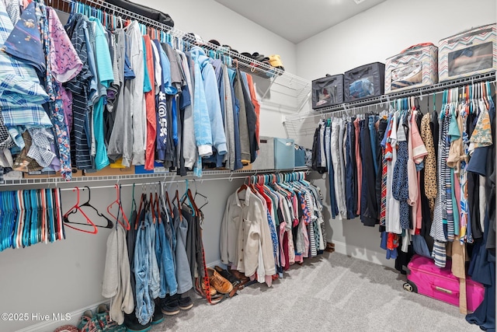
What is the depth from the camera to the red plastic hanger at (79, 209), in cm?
160.3
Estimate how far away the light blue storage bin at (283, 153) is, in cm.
253.1
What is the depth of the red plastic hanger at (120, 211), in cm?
174.4
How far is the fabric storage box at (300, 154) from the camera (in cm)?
286.5
